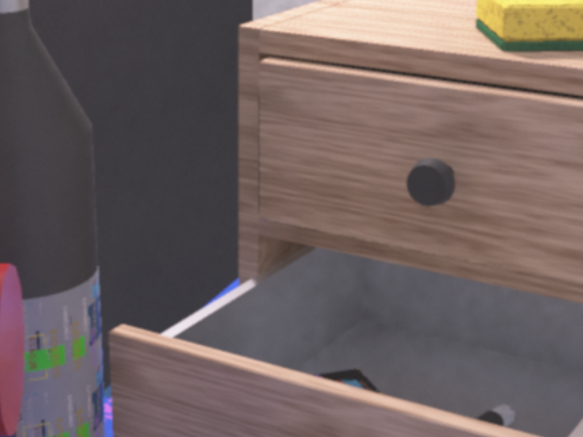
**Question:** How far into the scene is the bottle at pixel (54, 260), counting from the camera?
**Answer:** 0.653 m.

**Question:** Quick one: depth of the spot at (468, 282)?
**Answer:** 0.916 m.

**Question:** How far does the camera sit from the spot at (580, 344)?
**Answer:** 0.886 m.

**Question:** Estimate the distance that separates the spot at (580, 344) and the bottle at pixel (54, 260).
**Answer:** 0.399 m.

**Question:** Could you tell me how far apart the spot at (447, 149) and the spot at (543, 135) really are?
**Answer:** 0.058 m.

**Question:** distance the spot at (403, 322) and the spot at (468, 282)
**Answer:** 0.064 m.

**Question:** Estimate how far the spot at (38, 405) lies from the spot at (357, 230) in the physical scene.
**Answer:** 0.228 m.

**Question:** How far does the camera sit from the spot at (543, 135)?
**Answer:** 0.714 m.

